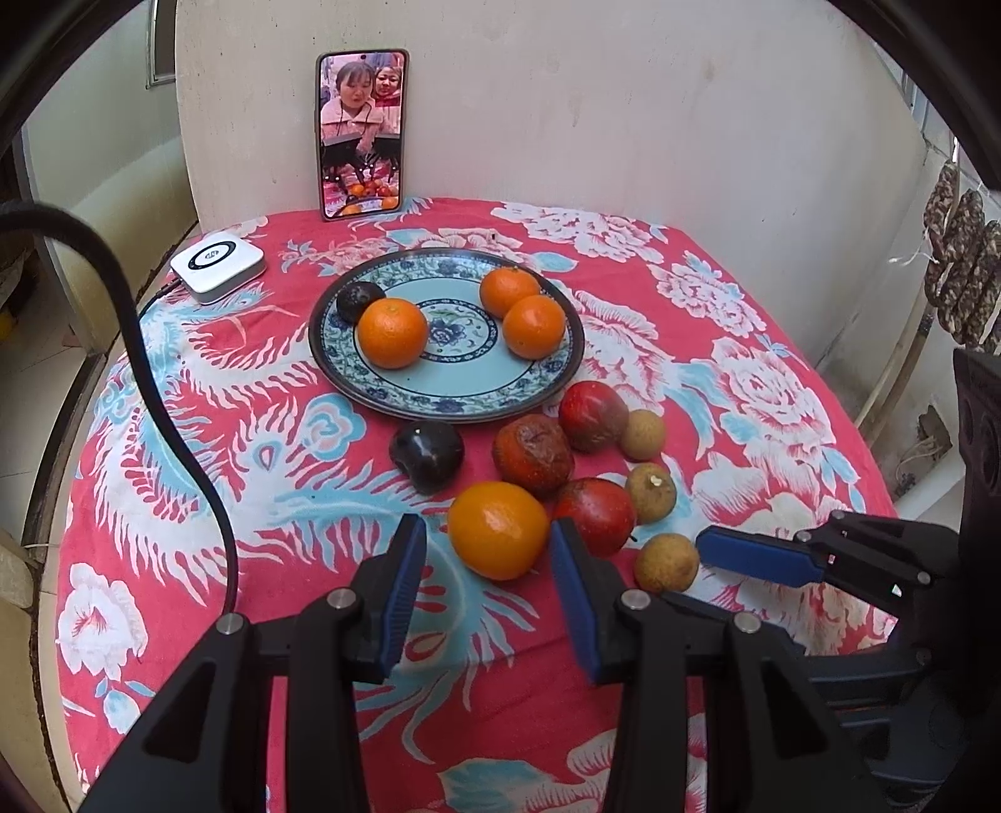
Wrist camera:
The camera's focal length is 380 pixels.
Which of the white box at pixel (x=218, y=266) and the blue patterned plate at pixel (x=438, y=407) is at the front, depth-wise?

The blue patterned plate

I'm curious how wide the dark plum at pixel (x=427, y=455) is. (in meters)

0.026 meters

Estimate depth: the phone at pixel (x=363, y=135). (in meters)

0.241 meters

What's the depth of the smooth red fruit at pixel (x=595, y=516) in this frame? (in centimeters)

12.8 centimeters

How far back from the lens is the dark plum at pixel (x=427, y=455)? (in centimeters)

14.0 centimeters

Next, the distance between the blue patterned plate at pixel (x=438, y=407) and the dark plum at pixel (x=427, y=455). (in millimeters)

36 millimeters

